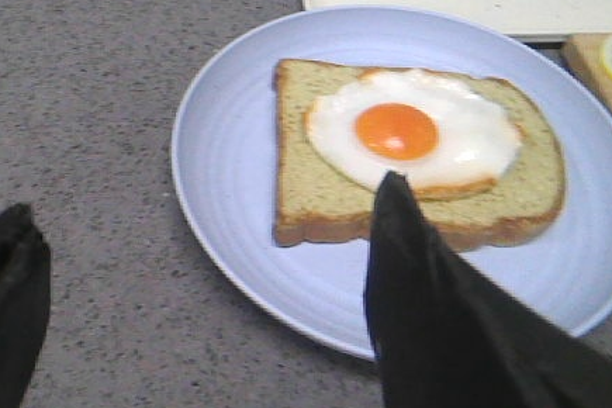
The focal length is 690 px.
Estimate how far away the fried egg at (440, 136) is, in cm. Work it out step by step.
Real size ≈ 10.4 cm
Edges: (305, 114), (518, 149)
Size in the image = √((518 − 305)² + (149 − 114)²) = 216 px
Distance = focal length × real size ÷ size in the image = 690 × 10.4 ÷ 216 = 33.2 cm
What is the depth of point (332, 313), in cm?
30.5
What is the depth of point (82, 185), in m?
0.359
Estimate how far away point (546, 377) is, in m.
0.071
